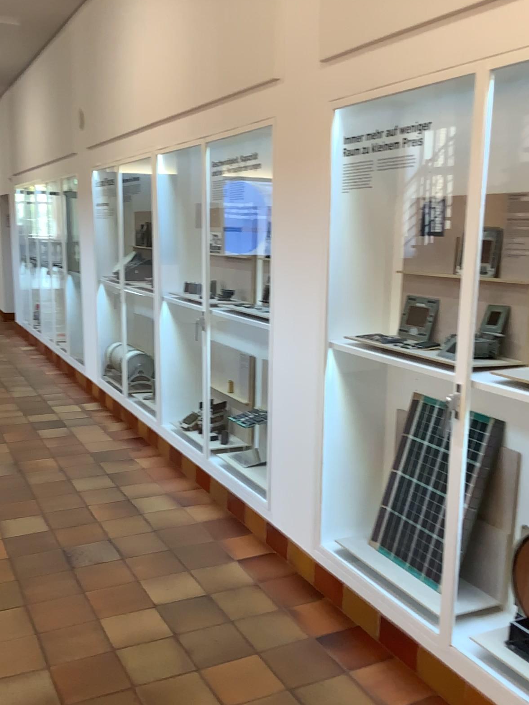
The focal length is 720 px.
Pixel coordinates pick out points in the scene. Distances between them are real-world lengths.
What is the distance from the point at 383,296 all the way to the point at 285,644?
1553 mm

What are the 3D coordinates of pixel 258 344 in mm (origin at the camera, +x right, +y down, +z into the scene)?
(-36, -47, 4024)

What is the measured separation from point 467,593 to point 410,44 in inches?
81.5

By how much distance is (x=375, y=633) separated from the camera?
289cm

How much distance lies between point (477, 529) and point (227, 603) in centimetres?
112

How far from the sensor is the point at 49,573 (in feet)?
10.9

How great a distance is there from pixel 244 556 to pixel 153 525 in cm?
61

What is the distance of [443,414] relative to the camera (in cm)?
289

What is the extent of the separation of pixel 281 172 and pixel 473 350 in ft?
4.03

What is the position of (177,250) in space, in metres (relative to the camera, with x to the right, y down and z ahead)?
(-0.59, -0.69, 4.80)

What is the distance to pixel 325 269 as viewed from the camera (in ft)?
10.4

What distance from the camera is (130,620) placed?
9.74 feet

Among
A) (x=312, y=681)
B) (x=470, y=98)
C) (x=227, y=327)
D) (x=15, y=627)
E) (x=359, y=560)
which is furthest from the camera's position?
(x=227, y=327)

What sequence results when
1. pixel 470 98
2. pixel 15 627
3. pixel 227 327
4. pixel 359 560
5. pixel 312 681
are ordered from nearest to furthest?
pixel 470 98, pixel 312 681, pixel 15 627, pixel 359 560, pixel 227 327

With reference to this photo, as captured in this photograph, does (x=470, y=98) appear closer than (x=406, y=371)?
Yes

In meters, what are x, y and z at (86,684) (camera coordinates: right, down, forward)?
(-0.64, 1.19, 2.54)

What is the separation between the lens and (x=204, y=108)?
13.5 feet

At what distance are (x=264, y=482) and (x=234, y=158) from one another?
2073 mm

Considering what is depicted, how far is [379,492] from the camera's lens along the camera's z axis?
11.0ft

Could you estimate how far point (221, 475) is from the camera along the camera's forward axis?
14.1 ft

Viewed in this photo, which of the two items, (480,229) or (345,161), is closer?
(480,229)

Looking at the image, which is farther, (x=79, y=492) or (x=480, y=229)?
(x=79, y=492)

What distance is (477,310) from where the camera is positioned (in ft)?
8.47
